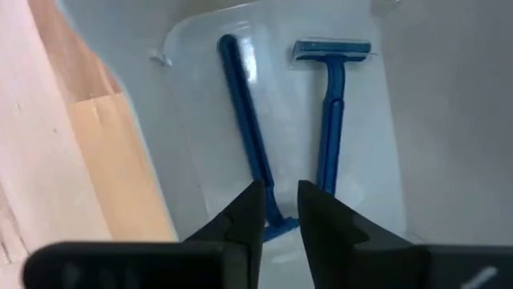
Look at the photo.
[INFO] left/right shift for the translucent white plastic bin at (426, 175) (millimetres): right 87
[INFO] the blue razor at (333, 52) horizontal offset from tool tip (millimetres): right 32
[INFO] gripper line to the blue razor at (333, 52), vertical (wrist cam) (millimetres): up 54
